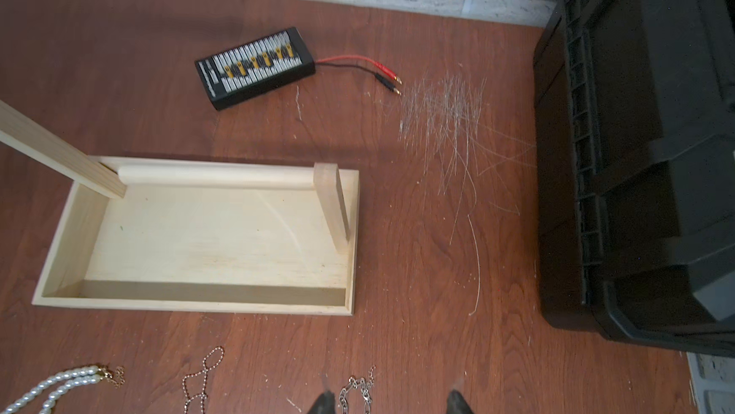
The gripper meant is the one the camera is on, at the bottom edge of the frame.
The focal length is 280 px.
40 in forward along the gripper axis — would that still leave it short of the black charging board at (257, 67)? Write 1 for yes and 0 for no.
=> 0
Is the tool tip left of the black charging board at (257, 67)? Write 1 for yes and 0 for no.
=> 0
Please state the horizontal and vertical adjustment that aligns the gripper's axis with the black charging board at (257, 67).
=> 7.1 in left, 4.7 in up
